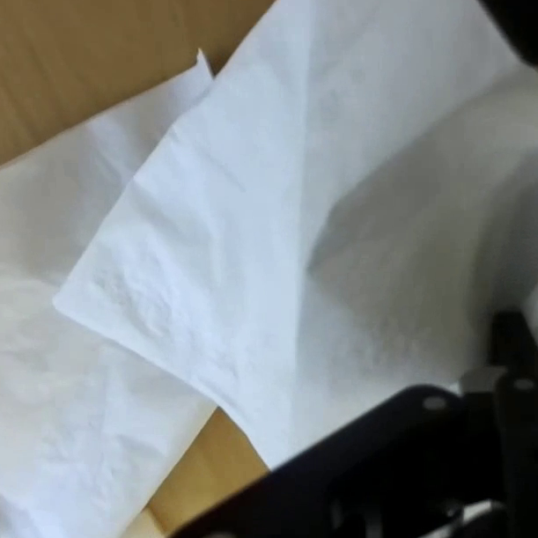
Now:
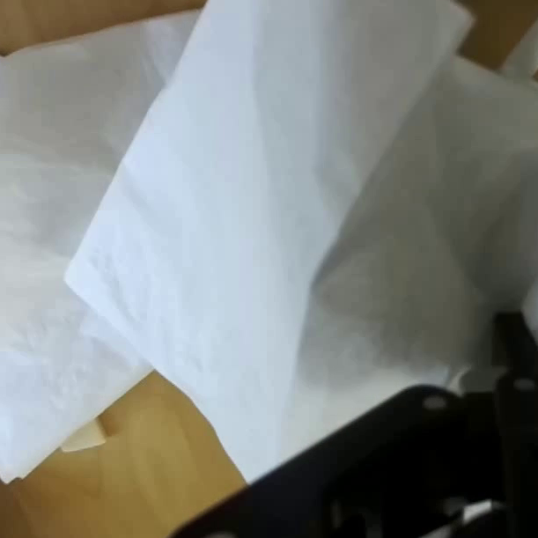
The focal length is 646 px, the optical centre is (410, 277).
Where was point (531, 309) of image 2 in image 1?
moved
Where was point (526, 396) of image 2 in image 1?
on the gripper
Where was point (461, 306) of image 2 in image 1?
moved
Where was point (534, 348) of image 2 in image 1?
on the gripper
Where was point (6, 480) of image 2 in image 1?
out of view
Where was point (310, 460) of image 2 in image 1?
on the gripper
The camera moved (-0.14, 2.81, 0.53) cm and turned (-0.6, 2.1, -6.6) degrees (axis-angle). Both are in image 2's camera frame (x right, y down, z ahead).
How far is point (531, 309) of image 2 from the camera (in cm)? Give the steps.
Same point in image 1: it moved, so can't triangulate
Depth by eye ≈ 15.9 cm
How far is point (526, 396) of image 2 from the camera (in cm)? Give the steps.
Same point in image 1: it moves with the camera, so can't triangulate
Depth by eye ≈ 12.3 cm
